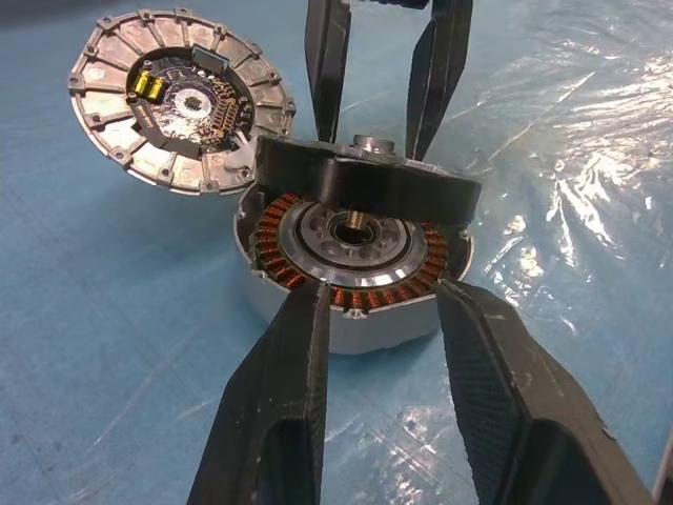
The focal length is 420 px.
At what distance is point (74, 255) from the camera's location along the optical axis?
19.8 cm

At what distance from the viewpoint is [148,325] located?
173 mm

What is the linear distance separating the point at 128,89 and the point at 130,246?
0.073 m

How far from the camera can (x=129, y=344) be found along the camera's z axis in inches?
6.58

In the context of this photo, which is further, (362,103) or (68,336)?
(362,103)

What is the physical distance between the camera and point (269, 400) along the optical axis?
6.0 centimetres

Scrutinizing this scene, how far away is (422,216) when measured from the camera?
12.4 cm

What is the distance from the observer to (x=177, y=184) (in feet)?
0.541

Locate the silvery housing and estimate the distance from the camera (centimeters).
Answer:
(347, 305), 14.1 centimeters

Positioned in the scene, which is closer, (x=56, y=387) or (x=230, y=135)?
(x=56, y=387)

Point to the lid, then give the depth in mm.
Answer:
(180,100), 180 mm

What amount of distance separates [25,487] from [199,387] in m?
0.058

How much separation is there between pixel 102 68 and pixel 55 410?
13.2 centimetres

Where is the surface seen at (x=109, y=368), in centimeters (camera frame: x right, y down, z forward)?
(-8.7, 4.3, 16.0)

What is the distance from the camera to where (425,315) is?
0.148 metres

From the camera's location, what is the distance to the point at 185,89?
18.2 centimetres

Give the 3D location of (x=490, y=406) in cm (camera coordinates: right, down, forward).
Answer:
(2.5, 2.4, 6.6)

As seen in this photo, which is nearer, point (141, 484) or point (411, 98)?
point (141, 484)

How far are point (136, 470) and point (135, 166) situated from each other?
0.109 m
